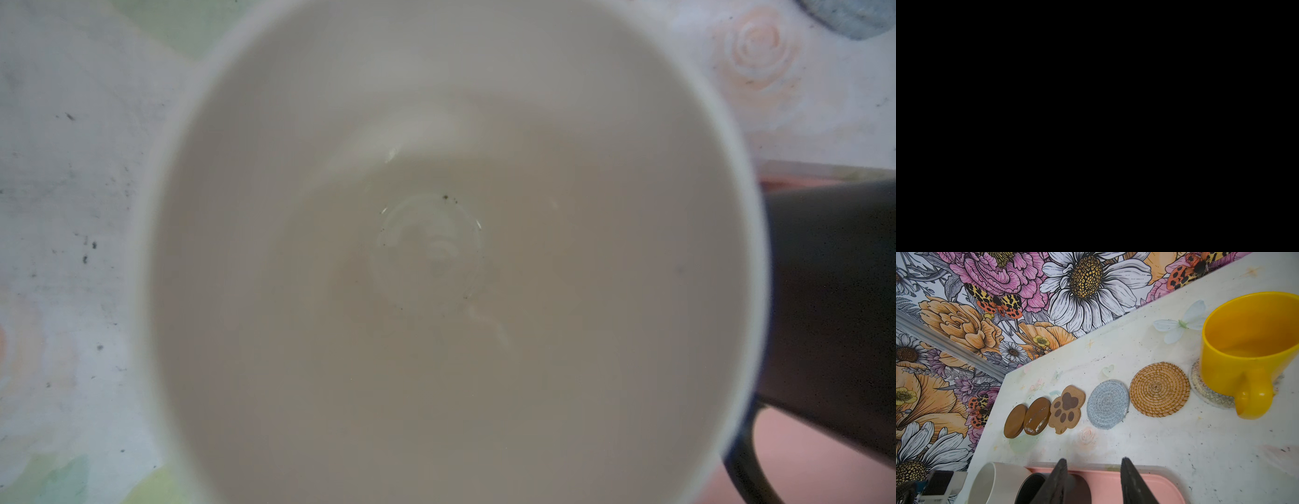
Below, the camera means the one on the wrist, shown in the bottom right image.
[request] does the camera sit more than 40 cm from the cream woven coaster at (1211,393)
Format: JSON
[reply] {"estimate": false}
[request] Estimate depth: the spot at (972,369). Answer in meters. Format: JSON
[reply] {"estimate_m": 0.67}
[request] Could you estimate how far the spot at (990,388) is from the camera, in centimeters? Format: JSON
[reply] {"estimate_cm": 72}
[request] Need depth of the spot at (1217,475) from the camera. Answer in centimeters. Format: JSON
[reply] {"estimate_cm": 19}
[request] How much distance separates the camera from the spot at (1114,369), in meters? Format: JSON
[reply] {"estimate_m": 0.36}
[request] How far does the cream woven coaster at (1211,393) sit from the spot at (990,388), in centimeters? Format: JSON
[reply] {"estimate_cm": 87}
